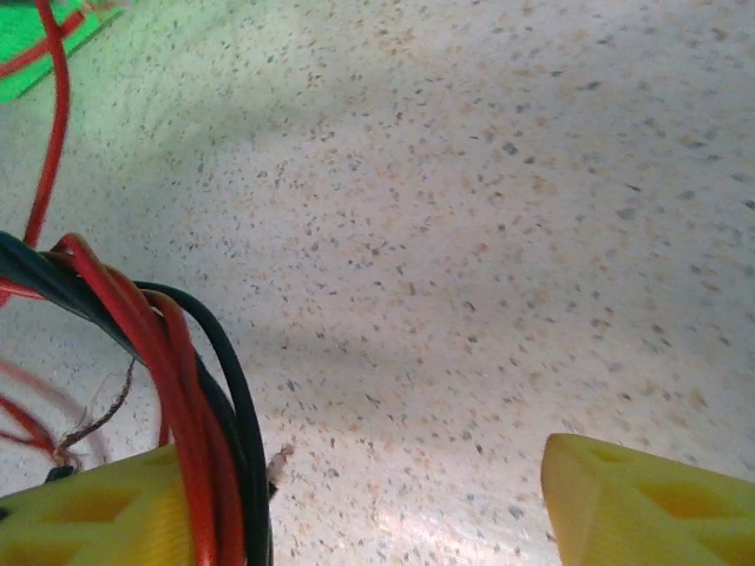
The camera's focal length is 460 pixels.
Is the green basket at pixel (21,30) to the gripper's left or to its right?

left

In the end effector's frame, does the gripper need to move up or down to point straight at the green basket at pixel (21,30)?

up

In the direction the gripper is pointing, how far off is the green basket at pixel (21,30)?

0.221 metres

